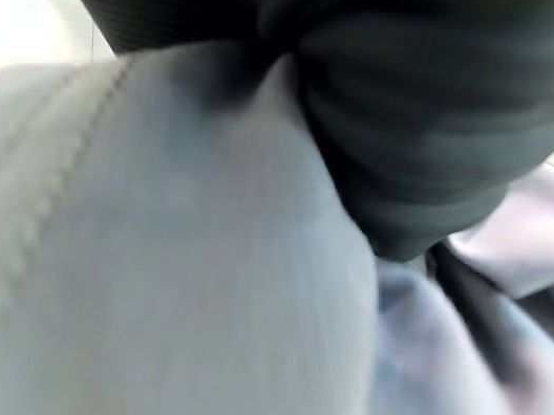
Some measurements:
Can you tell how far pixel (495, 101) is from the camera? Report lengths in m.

about 0.057 meters

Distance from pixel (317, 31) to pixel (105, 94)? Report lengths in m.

about 0.047 meters

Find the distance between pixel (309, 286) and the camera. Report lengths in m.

about 0.060 meters

